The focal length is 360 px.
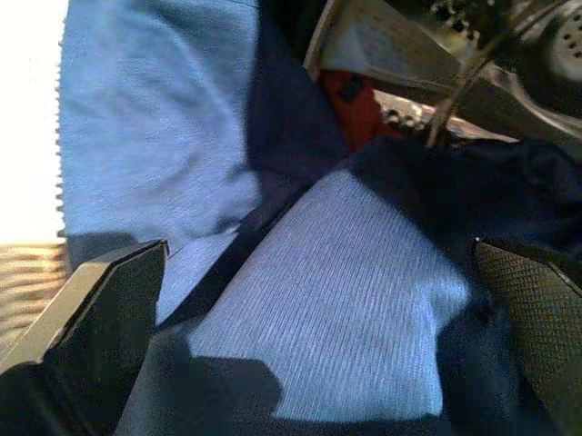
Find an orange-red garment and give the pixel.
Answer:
(354, 104)

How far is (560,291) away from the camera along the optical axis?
0.074 metres

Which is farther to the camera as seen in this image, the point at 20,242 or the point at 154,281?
the point at 20,242

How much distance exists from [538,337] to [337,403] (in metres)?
0.049

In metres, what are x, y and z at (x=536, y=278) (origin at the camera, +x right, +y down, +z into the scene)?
(0.057, 0.014, 0.080)

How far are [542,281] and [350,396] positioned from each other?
0.051 meters

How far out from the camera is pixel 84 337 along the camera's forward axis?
6.5 centimetres

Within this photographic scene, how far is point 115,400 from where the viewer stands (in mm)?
76

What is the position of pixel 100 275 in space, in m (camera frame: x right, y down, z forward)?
(-0.039, 0.013, 0.074)

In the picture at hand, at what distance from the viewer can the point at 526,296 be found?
3.31 inches

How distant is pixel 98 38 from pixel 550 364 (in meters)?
0.193

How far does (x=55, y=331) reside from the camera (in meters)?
0.060

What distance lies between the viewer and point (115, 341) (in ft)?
0.250

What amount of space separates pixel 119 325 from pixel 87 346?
0.011 metres

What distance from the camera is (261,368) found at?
3.55 inches

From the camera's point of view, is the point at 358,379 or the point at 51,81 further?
the point at 51,81

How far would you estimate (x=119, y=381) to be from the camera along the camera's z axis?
7.8 cm
